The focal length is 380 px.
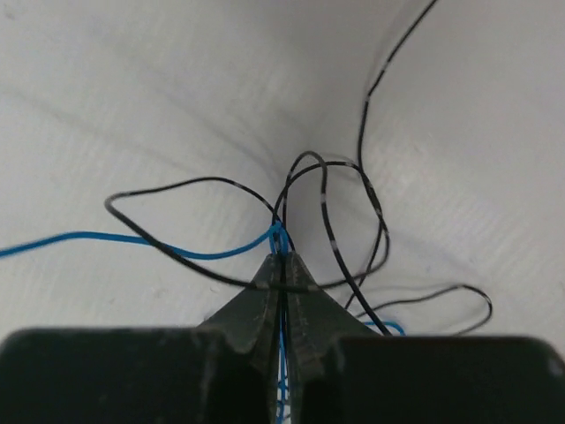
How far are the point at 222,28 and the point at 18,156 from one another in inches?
3.77

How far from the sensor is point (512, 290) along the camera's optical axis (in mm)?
160

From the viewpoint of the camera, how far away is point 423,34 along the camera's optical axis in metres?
0.129

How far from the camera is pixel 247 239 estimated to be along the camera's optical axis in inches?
6.24

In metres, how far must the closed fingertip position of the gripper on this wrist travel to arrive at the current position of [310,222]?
0.019

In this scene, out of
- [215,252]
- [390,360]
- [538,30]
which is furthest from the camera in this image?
[215,252]

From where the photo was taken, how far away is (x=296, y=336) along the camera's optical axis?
7.4cm

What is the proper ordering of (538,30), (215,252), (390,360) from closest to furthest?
(390,360) → (538,30) → (215,252)

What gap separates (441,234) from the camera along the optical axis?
0.153m

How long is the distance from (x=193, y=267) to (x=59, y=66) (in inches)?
3.59

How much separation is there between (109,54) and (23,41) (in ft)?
0.102

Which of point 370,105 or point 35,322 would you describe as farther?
point 35,322

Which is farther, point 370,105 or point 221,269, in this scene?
point 221,269

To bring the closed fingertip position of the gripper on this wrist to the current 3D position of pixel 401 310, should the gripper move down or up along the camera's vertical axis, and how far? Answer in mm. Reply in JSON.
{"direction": "down", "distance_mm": 25}

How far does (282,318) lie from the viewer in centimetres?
9.1

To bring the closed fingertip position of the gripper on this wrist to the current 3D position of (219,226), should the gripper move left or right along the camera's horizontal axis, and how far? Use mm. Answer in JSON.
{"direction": "left", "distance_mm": 24}

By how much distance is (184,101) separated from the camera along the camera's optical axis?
14.0 cm

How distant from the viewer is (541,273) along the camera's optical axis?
0.156m

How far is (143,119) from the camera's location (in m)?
0.143

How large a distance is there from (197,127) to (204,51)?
0.088ft

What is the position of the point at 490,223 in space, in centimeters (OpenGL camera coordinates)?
(8.2, -0.5, -15.0)

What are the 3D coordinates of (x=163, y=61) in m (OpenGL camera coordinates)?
(-0.043, 0.054, -0.136)

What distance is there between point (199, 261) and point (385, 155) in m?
0.088

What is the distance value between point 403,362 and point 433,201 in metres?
0.128

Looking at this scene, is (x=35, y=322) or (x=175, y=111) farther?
(x=35, y=322)

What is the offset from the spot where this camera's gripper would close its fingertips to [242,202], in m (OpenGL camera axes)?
(-0.015, 0.022, -0.003)

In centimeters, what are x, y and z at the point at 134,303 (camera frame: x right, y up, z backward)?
(-6.7, -4.1, -17.2)
